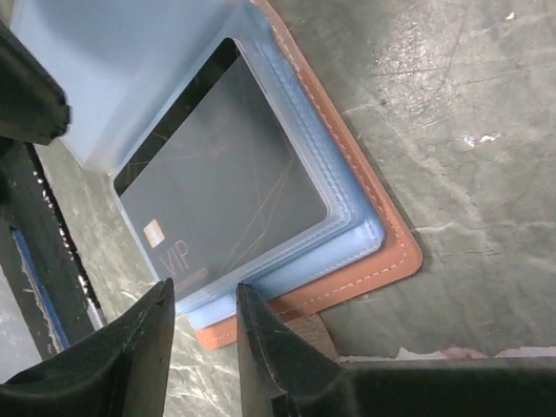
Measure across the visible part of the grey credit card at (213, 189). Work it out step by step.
True size ~ 5.4 cm
Edges: (168, 110), (252, 259)
Size in pixels = sqrt((252 - 168)**2 + (259 - 110)**2) = 171 px
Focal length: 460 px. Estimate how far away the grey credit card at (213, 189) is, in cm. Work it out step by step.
Depth = focal length * true size / size in pixels = 460 * 5.4 / 171 = 14.5 cm
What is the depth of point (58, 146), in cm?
23.0
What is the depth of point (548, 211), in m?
0.091
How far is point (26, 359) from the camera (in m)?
0.377
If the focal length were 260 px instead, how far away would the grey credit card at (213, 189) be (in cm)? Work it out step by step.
Depth = focal length * true size / size in pixels = 260 * 5.4 / 171 = 8.2 cm
